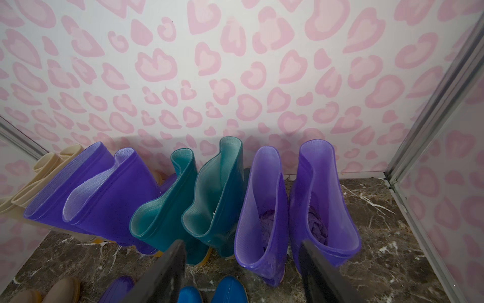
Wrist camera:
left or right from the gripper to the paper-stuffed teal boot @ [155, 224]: Left.
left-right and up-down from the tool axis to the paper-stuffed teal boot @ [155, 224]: 0.12 m left and 0.11 m down.
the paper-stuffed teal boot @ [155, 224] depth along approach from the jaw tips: 0.11 m.
